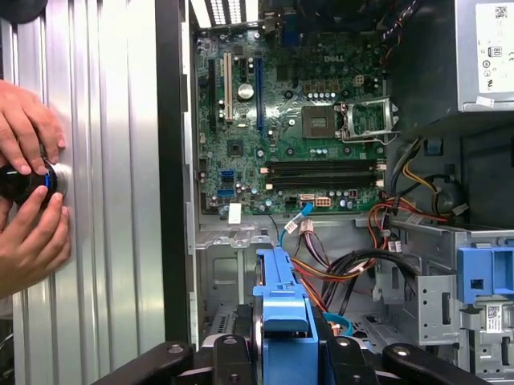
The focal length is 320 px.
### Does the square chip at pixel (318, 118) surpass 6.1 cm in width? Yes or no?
no

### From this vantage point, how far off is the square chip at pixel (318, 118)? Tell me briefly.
Somewhere near 41.6 cm.

